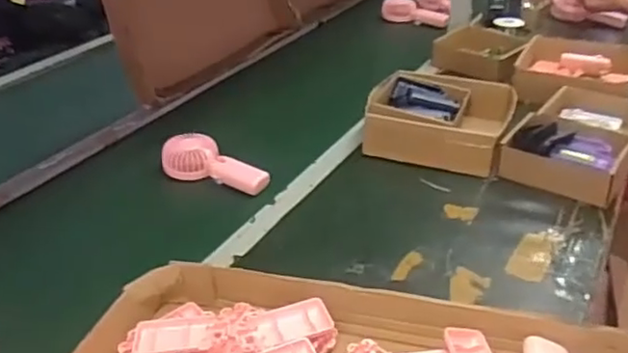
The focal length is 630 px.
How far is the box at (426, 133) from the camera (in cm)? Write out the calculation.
Edge pixels: (365, 103), (506, 130)
Actual size ≈ 23.5 cm
Apparent size = √((506 − 365)² + (130 − 103)²) = 144 px
Depth = focal length × actual size ÷ apparent size = 630 × 23.5 ÷ 144 = 102.8 cm
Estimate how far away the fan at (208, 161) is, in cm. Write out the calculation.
Edge pixels: (161, 151), (268, 173)
Actual size ≈ 17.2 cm
Apparent size = √((268 − 161)² + (173 − 151)²) = 109 px
Depth = focal length × actual size ÷ apparent size = 630 × 17.2 ÷ 109 = 99.4 cm
